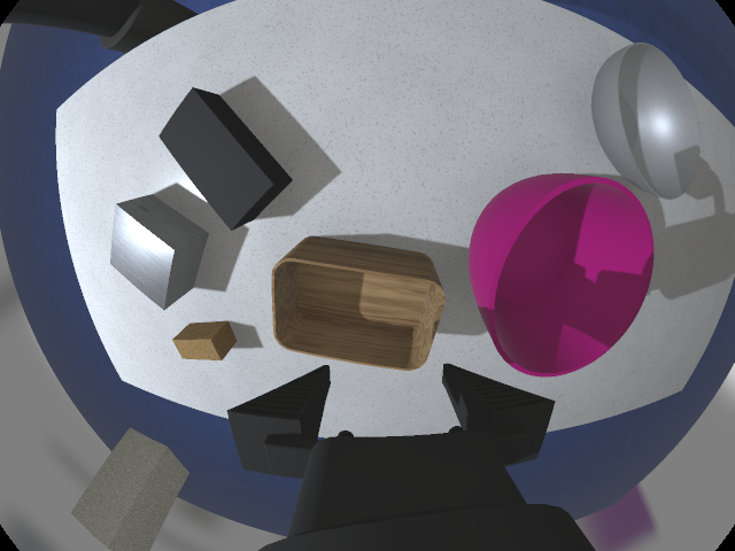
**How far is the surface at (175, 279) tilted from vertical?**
1°

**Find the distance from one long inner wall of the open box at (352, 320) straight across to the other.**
7 cm

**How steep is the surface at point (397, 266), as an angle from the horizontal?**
90°

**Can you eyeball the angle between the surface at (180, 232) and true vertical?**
0°

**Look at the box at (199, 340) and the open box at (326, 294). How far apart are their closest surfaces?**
9 cm

